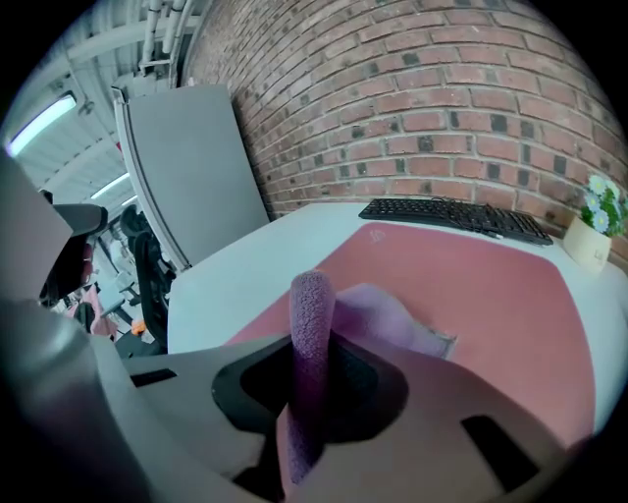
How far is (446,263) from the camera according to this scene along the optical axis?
165 mm

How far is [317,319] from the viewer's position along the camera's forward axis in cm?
8.8

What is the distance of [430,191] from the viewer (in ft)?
1.071

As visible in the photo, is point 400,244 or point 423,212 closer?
point 400,244

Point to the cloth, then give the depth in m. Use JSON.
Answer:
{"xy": [311, 324], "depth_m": 0.086}

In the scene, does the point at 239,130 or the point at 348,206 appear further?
the point at 239,130

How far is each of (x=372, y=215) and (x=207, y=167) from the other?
2.375ft

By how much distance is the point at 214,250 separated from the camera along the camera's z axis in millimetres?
647

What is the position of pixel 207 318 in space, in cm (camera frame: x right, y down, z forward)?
(-16.3, 9.5, 18.8)

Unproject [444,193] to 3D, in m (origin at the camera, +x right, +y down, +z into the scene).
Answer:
(0.347, -0.170, 0.301)

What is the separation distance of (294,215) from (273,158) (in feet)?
1.235

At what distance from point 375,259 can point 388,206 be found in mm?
203

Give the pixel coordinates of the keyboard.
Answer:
(451, 217)

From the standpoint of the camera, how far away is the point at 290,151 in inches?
21.81

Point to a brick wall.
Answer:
[442, 107]

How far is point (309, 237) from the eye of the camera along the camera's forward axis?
33.8 centimetres

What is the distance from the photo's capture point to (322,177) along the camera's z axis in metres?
0.536

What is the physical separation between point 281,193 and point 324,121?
426mm

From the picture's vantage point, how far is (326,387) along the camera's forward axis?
3.13 inches

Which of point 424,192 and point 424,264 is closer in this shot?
point 424,264
